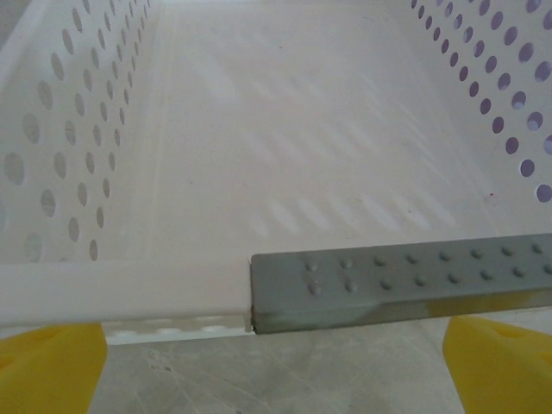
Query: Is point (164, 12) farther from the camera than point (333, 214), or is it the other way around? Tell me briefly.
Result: Of point (164, 12) and point (333, 214), the one sitting further away is point (164, 12).
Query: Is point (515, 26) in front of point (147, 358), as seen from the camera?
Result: no
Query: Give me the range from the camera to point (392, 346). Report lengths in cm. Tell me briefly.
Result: From the viewpoint of this photo, point (392, 346) is 13 centimetres away.
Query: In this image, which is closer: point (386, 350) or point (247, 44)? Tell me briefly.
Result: Of point (386, 350) and point (247, 44), the shallower in depth is point (386, 350).
